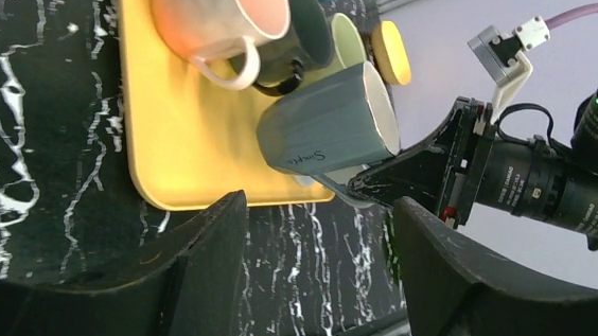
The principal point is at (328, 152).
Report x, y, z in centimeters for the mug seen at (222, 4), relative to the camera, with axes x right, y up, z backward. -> -8.1, 11.3, -31.4
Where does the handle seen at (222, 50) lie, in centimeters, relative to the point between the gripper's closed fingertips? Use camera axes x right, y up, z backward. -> -8.8, 10.6, -20.0
